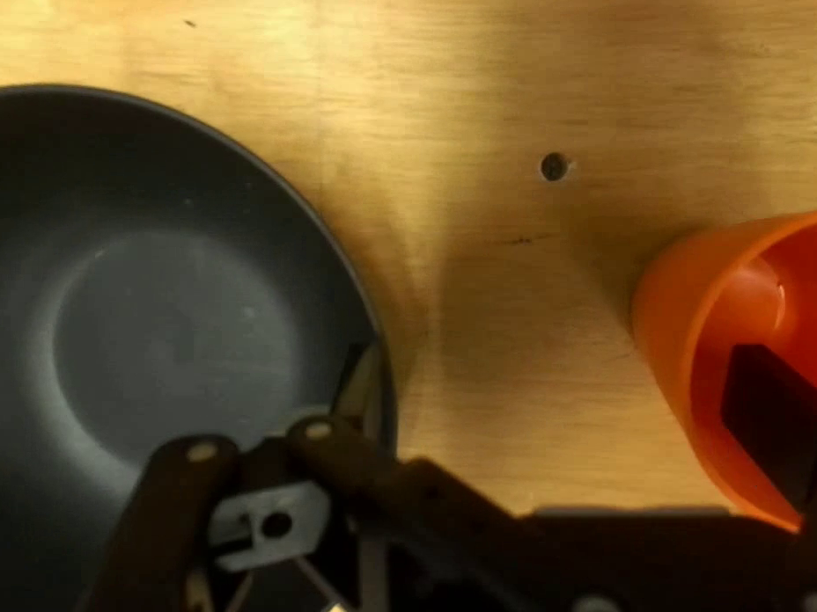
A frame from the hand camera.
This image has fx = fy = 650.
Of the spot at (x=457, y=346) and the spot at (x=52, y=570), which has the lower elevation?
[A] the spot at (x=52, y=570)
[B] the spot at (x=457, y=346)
B
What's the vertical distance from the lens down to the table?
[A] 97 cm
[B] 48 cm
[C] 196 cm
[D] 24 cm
D
